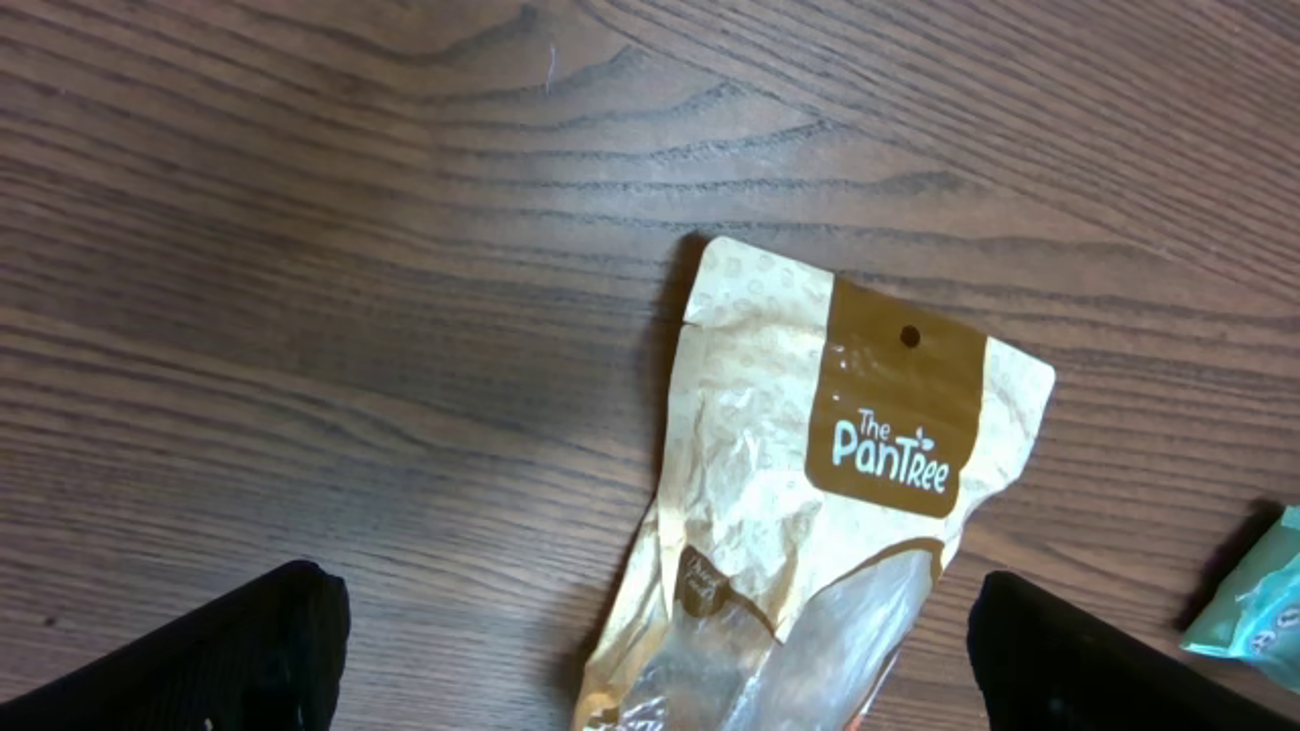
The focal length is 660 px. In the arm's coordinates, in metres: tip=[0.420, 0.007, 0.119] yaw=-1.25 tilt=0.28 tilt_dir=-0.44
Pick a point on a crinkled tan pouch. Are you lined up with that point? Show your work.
Crinkled tan pouch: pixel (856, 409)
Spot straight below the gripper: (572, 374)
Error right in the picture: about 0.084 m
Error up in the picture: about -0.006 m
Picture right, in the arm's axes = (cos(yaw), sin(yaw)) = (cos(-1.25), sin(-1.25)) = (0.315, -0.949)
Picture up, in the arm's axes = (-sin(yaw), cos(yaw)) = (0.949, 0.315)
Move = error right * picture right + error up * picture up = 0.084 * (0.315, -0.949) + (-0.006) * (0.949, 0.315) = (0.021, -0.082) m
New position = tip + move = (0.420, 0.007) + (0.021, -0.082) = (0.441, -0.075) m
Length of the move = sqrt(0.021^2 + (-0.082)^2) = 0.085 m
Lined up (within 0.02 m)? 0.085 >= 0.02, so no
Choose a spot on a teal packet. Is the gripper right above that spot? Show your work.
Teal packet: pixel (1244, 628)
Spot straight below the gripper: (572, 374)
Error right in the picture: about 0.293 m
Error up in the picture: about -0.126 m
Picture right, in the arm's axes = (cos(yaw), sin(yaw)) = (cos(-1.25), sin(-1.25)) = (0.315, -0.949)
Picture up, in the arm's axes = (-sin(yaw), cos(yaw)) = (0.949, 0.315)
Move = error right * picture right + error up * picture up = 0.293 * (0.315, -0.949) + (-0.126) * (0.949, 0.315) = (-0.027, -0.318) m
New position = tip + move = (0.420, 0.007) + (-0.027, -0.318) = (0.393, -0.311) m
Length of the move = sqrt((-0.027)^2 + (-0.318)^2) = 0.319 m
Lined up (within 0.02 m)? 0.319 >= 0.02, so no
